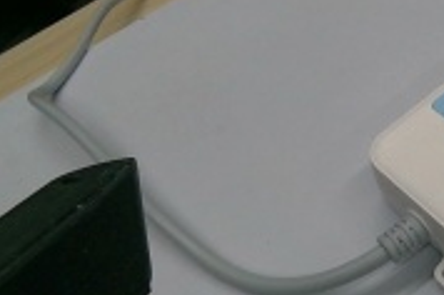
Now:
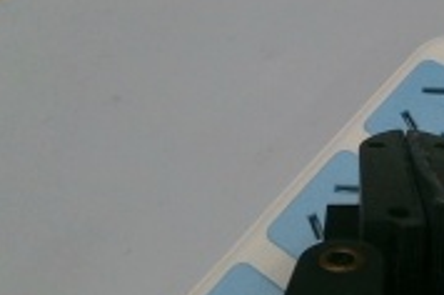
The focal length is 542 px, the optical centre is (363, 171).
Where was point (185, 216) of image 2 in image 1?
[433, 59]
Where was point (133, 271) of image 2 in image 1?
[398, 87]
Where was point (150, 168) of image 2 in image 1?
[407, 32]
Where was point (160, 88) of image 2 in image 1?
out of view
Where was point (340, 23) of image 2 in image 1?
out of view
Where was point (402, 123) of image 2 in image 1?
out of view
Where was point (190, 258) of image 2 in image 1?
[437, 83]
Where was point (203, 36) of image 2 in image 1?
out of view
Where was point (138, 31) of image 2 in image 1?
out of view
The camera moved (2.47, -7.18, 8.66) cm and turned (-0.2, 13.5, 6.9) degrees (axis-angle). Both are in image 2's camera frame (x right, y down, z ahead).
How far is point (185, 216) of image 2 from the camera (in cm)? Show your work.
Match in image 1: (433, 59)
Lens distortion: small
With the camera's turn undone = (433, 59) rotated by (0.2, -13.5, -6.9) degrees = (291, 57)
Parallax in y = 57 - 216 = -159 px
Pixels from centre = 57 - 171 = -114 px
Depth = (focal length * move down - pixels from centre * move ahead) / parallax = (542 * (-7.18) - (-114) * 8.66) / (-159) = (-3891.56 - (-987.24)) / (-159) = -2904.32 / (-159) = 18.3 cm
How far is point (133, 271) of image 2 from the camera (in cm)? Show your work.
Match in image 1: (398, 87)
Lens distortion: small
With the camera's turn undone = (398, 87) rotated by (0.2, -13.5, -6.9) degrees = (259, 88)
Parallax in y = 88 - 271 = -183 px
Pixels from centre = 88 - 171 = -83 px
Depth = (focal length * move down - pixels from centre * move ahead) / parallax = (542 * (-7.18) - (-83) * 8.66) / (-183) = (-3891.56 - (-718.78)) / (-183) = -3172.78 / (-183) = 17.3 cm
